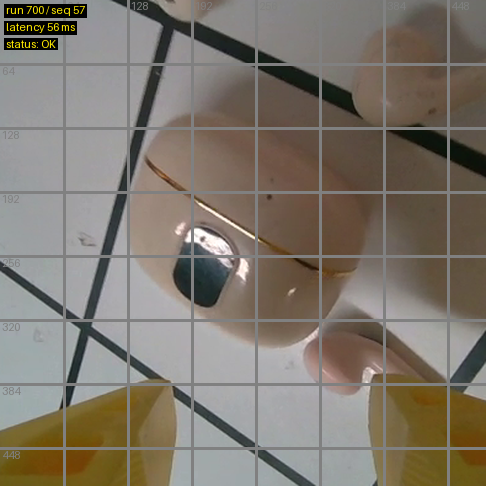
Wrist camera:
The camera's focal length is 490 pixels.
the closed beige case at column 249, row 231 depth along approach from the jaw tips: 1.8 centimetres
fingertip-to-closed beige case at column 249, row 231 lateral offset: left 0.4 centimetres
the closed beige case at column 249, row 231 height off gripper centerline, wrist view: up 2.7 centimetres
